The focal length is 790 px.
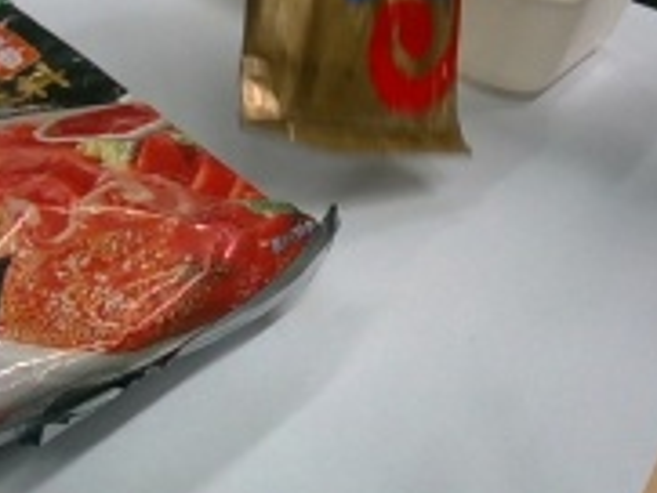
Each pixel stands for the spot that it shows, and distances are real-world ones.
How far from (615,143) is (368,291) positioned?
172 millimetres

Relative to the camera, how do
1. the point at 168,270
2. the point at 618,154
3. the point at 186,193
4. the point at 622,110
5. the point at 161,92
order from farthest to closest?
the point at 622,110 → the point at 618,154 → the point at 161,92 → the point at 186,193 → the point at 168,270

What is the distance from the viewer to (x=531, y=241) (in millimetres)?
284

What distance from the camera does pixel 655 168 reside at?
34.7 centimetres

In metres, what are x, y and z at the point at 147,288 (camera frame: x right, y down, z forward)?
(-0.041, 0.009, 0.176)

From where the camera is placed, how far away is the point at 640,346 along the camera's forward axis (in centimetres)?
25.2

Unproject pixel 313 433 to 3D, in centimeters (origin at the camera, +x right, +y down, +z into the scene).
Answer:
(-0.4, 4.7, 19.9)

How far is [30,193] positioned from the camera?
0.184 metres

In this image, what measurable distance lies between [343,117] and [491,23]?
12.5 centimetres

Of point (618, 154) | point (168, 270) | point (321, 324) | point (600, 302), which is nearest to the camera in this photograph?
point (168, 270)

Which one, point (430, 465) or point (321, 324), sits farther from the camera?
point (321, 324)

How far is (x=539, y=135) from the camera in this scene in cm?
34.8

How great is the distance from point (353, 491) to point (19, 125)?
0.136 metres

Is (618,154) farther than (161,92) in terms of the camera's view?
Yes

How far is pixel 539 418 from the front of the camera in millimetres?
219

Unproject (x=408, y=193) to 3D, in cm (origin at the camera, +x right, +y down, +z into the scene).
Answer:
(2.9, -1.9, 29.2)

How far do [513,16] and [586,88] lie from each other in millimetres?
80

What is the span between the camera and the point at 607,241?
294 mm

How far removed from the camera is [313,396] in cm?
20.8

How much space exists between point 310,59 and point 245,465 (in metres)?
0.125

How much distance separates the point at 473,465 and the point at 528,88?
21.4 cm

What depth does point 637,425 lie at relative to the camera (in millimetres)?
225

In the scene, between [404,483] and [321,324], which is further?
[321,324]
